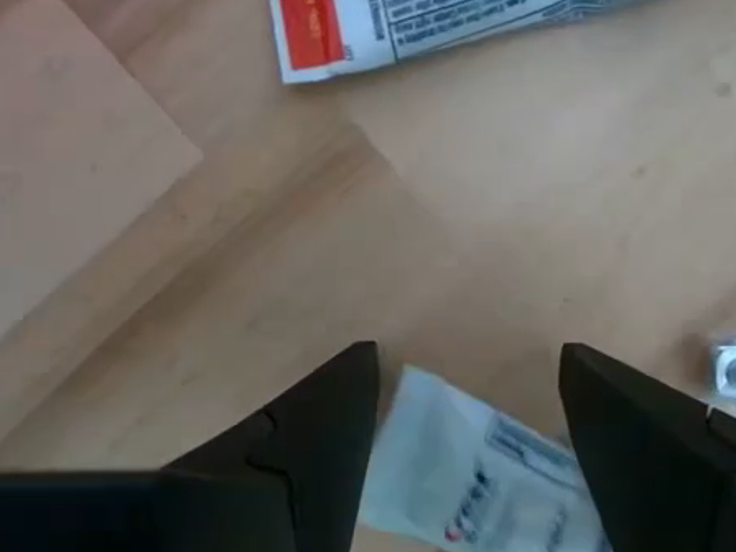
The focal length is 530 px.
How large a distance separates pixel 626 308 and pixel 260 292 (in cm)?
7.3

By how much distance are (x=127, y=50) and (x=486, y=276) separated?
0.077 metres

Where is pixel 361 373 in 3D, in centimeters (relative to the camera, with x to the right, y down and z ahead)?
(-0.1, 1.7, 9.3)

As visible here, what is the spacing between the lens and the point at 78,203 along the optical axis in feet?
0.332

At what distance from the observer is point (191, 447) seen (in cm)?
10.7

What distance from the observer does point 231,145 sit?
100mm

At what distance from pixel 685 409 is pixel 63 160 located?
0.360 ft

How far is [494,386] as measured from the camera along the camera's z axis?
10.6 centimetres

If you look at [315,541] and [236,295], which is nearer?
[315,541]

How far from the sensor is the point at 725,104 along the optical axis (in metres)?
0.099

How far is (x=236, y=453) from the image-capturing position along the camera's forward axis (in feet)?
0.215

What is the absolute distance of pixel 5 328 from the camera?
104 millimetres

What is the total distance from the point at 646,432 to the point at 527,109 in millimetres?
62

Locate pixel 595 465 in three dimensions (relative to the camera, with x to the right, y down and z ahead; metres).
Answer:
(0.038, 0.032, 0.086)

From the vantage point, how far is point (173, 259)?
0.103 m

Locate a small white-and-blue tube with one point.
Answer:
[458, 488]

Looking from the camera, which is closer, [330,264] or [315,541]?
[315,541]
